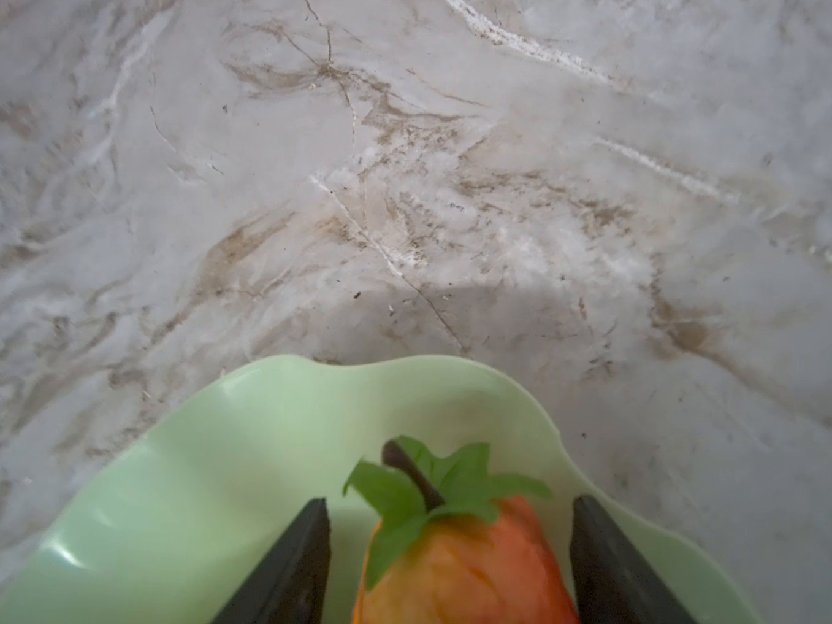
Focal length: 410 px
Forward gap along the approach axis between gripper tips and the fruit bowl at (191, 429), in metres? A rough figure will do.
~0.04 metres
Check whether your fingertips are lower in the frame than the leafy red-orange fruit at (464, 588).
No
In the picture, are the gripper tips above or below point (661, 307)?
Below
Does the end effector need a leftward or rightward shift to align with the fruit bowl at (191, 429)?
Left
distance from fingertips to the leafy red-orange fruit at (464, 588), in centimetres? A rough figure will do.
~2 centimetres
